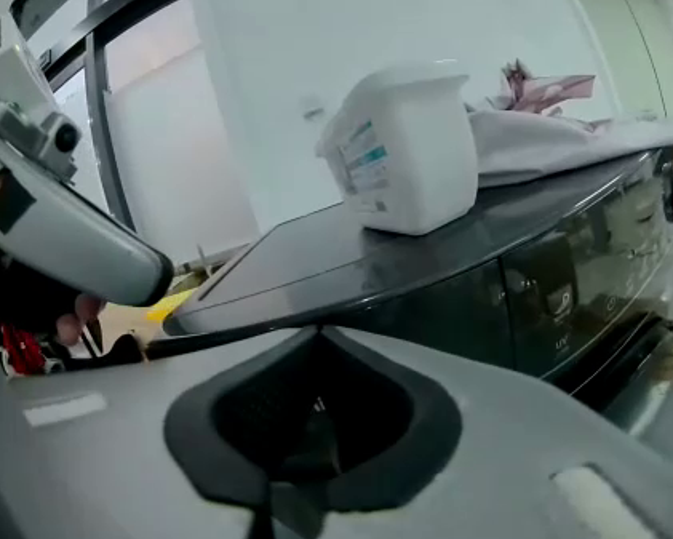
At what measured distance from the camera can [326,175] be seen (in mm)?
900

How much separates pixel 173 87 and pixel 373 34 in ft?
3.812

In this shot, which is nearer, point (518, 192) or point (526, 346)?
point (526, 346)

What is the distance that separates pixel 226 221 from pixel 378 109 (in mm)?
1291

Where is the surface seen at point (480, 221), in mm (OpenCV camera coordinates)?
(91, -27, 141)

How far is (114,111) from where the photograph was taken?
971 mm

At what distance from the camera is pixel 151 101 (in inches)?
38.55

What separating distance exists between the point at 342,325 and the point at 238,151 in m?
0.962

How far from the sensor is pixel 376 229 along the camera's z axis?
19.6 centimetres

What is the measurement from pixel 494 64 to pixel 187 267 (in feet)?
6.411

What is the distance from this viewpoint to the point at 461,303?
12.1 cm

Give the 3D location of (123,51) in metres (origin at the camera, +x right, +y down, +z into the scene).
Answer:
(-1.439, -1.367, 0.837)

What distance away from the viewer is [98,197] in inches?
44.36

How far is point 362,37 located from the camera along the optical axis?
71.0 cm

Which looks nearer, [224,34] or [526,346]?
[526,346]

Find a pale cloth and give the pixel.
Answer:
[552,128]

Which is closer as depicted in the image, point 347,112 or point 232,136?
point 347,112

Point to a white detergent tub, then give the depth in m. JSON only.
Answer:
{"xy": [405, 152], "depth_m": 0.115}

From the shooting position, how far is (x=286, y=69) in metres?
0.743
